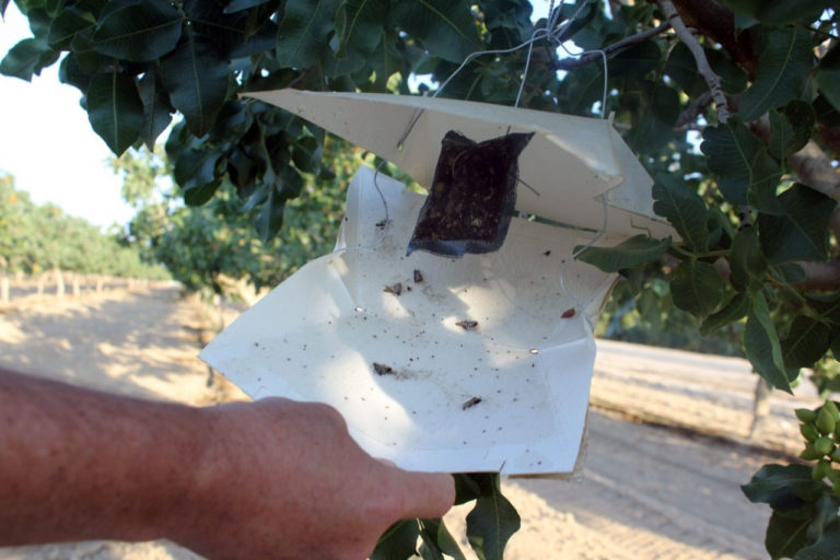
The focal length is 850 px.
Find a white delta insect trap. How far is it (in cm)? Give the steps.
Location: (450, 313)
Opposite edges: (331, 405), (614, 132)
Apparent size = √((614 − 331)² + (405 − 132)²) = 393 px
Real size ≈ 23.2 cm
Distance from the camera = focal length × real size ÷ apparent size = 850 × 23.2 ÷ 393 = 50.2 cm
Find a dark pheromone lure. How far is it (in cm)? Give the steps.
Location: (470, 196)
Opposite edges: (438, 254), (505, 135)
Apparent size = √((505 − 438)² + (254 − 135)²) = 137 px
Real size ≈ 8.5 cm
Distance from the camera = focal length × real size ÷ apparent size = 850 × 8.5 ÷ 137 = 52.7 cm
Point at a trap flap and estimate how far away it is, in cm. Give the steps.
Location: (544, 161)
Opposite edges: (252, 92), (668, 226)
Apparent size = √((668 − 252)² + (226 − 92)²) = 437 px
Real size ≈ 25.3 cm
Distance from the camera = focal length × real size ÷ apparent size = 850 × 25.3 ÷ 437 = 49.2 cm
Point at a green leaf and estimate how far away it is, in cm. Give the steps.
Location: (196, 82)
Opposite edges: (188, 33), (203, 135)
Apparent size = √((203 − 188)² + (135 − 33)²) = 103 px
Real size ≈ 7.0 cm
Distance from the camera = focal length × real size ÷ apparent size = 850 × 7.0 ÷ 103 = 57.8 cm
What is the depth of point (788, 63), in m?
0.49
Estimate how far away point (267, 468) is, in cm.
36.0
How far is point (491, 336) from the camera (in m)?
0.51
